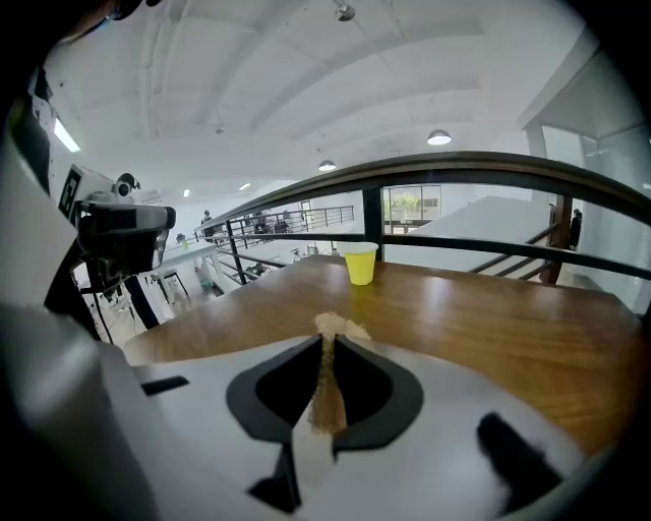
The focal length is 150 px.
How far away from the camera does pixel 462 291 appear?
23.7 cm

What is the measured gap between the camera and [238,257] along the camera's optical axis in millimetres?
1390

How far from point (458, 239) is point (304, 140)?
573.0 cm

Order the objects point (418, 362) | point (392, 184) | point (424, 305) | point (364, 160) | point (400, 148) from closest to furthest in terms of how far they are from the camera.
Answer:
point (418, 362), point (424, 305), point (392, 184), point (400, 148), point (364, 160)

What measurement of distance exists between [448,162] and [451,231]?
151.0 centimetres

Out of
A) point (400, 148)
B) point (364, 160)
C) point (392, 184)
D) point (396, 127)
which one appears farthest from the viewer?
point (364, 160)

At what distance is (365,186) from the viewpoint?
1.481 ft

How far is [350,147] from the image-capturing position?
4.720 metres

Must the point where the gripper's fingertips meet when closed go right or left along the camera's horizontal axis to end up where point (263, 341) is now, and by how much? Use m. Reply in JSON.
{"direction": "left", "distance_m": 0.083}

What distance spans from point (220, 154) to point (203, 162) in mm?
501

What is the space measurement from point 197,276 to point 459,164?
3143 mm

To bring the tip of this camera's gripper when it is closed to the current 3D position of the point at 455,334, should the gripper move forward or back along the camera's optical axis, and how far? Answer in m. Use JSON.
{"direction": "forward", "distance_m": 0.050}

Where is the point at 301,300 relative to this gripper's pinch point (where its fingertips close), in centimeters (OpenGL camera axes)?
(-4.5, -2.5, -18.1)

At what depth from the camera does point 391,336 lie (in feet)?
0.589

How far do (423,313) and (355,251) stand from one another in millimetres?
163

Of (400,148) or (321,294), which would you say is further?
(400,148)

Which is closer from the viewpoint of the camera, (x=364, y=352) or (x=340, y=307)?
(x=364, y=352)

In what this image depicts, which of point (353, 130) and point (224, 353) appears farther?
point (353, 130)

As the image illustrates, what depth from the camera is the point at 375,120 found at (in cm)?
332.7

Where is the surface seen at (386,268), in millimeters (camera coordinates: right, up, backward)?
(151, -20, -386)

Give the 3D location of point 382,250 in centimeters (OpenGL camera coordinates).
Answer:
(18.8, 3.3, -50.9)

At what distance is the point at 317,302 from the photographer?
0.276 meters

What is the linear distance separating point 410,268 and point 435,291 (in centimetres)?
11.9

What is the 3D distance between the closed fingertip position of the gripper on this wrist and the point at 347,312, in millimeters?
141

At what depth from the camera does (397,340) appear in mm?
172

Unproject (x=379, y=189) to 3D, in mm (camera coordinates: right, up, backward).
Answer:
(161, 221, -441)

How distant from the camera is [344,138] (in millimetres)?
4276
